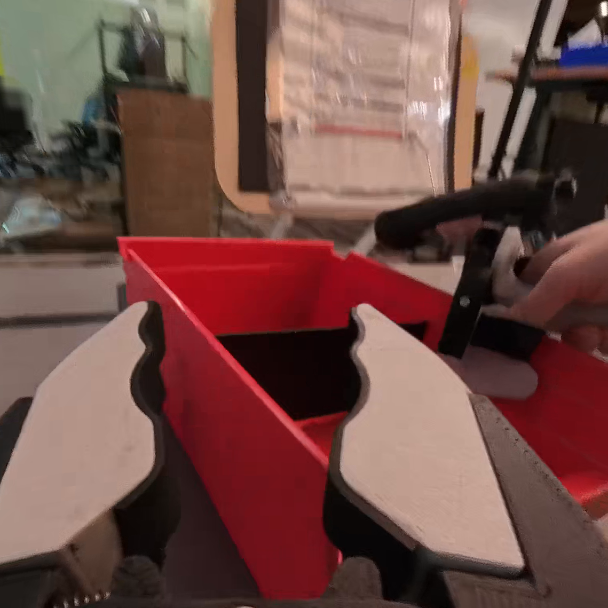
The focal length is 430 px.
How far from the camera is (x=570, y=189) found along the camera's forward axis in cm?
31.1

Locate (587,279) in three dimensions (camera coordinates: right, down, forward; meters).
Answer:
(0.152, -0.011, 0.257)

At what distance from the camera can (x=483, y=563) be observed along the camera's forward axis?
0.201 feet

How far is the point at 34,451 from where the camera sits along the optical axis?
7.0 centimetres

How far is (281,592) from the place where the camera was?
0.163 m

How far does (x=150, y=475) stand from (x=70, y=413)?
0.079ft

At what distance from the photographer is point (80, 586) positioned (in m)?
0.058

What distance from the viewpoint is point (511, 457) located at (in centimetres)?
7.9

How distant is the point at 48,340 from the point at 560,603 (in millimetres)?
456

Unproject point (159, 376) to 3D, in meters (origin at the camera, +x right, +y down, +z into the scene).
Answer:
(-0.037, 0.019, 0.104)

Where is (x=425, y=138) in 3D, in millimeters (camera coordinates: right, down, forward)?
(143, -200, 571)

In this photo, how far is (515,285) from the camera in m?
0.299

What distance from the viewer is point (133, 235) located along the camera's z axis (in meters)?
2.732

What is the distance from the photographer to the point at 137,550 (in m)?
0.065
